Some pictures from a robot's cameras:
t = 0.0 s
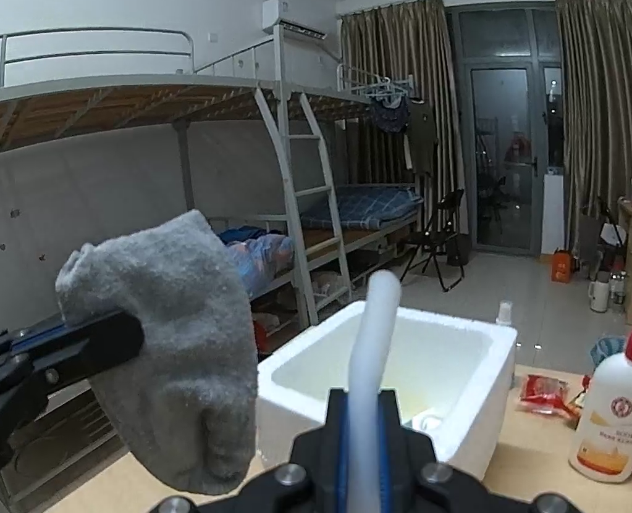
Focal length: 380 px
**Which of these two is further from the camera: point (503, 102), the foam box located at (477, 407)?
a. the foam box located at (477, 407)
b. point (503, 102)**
b

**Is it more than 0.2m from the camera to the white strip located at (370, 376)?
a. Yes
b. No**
b

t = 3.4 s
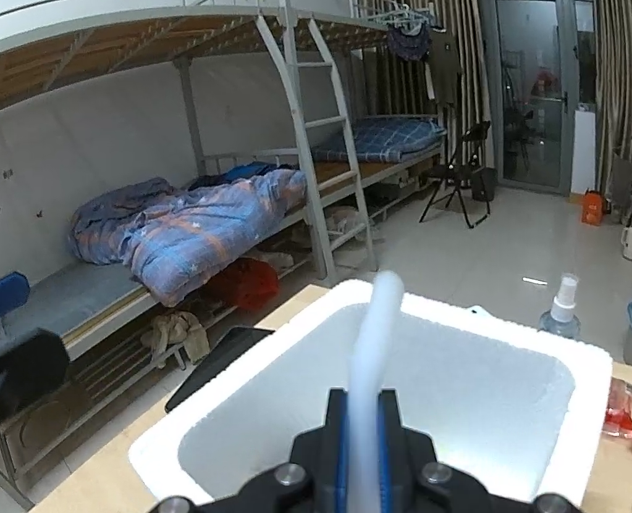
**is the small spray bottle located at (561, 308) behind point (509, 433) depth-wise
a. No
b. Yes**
b

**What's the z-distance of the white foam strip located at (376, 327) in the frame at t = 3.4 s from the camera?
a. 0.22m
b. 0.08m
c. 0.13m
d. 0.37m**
c

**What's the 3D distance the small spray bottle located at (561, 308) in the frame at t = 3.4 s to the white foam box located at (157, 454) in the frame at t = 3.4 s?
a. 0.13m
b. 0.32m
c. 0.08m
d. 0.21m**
b

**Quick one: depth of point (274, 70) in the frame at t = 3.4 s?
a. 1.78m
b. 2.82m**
b

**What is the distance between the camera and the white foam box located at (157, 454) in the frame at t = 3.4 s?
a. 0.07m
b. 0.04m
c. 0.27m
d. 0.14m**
d

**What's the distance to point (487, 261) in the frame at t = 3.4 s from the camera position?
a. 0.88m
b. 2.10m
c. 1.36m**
b

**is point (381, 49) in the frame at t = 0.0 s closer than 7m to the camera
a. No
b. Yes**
b

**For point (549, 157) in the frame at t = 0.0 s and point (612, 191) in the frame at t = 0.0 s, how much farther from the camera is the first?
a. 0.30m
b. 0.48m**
b

